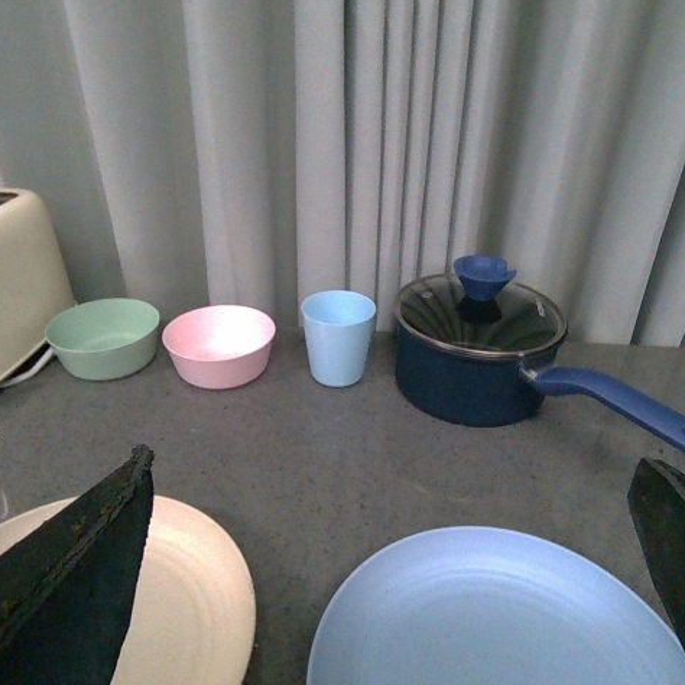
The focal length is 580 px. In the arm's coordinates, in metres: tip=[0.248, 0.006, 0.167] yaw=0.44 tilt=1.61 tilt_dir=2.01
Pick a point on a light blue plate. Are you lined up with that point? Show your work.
Light blue plate: at (460, 604)
Where the gripper would land, going straight down: below the image
Gap right in the image: about 0.067 m
Gap up in the image: about 0.176 m
Image right, in the arm's axes = (cos(yaw), sin(yaw)) = (cos(0.44), sin(0.44)) = (0.905, 0.426)
Image up, in the arm's axes = (-sin(yaw), cos(yaw)) = (-0.426, 0.905)
Move = gap right * image right + gap up * image up = 0.067 * (0.905, 0.426) + 0.176 * (-0.426, 0.905) = (-0.014, 0.188) m
Goal = tip + move = (0.248, 0.006) + (-0.014, 0.188) = (0.234, 0.194) m
Length of the move = sqrt((-0.014)^2 + 0.188^2) = 0.189 m
Lined up (within 0.02 m)? 0.189 >= 0.02, so no
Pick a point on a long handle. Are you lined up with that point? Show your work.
Long handle: at (675, 428)
Where the gripper would land, going straight down: below the image
Gap right in the image: about 0.233 m
Gap up in the image: about 0.262 m
Image right, in the arm's axes = (cos(yaw), sin(yaw)) = (cos(0.44), sin(0.44)) = (0.905, 0.426)
Image up, in the arm's axes = (-sin(yaw), cos(yaw)) = (-0.426, 0.905)
Move = gap right * image right + gap up * image up = 0.233 * (0.905, 0.426) + 0.262 * (-0.426, 0.905) = (0.099, 0.336) m
Goal = tip + move = (0.248, 0.006) + (0.099, 0.336) = (0.347, 0.342) m
Length of the move = sqrt(0.099^2 + 0.336^2) = 0.350 m
Lined up (within 0.02 m)? 0.350 >= 0.02, so no
